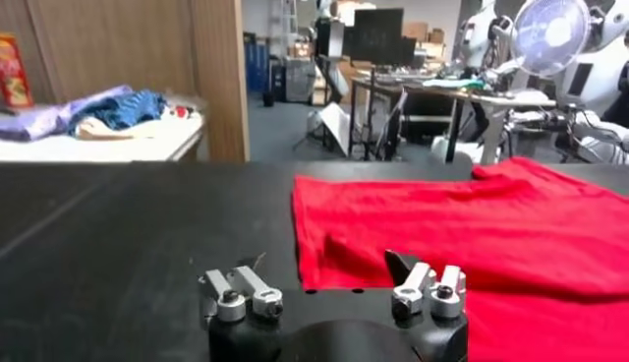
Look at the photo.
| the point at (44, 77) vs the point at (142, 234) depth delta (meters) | 0.76 |
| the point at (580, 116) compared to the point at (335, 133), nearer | point at (580, 116) |
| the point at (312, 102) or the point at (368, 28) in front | point at (368, 28) |
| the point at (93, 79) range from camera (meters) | 1.16 |
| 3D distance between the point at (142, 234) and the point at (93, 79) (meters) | 1.10 |
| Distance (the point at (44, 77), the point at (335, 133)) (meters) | 2.36 |
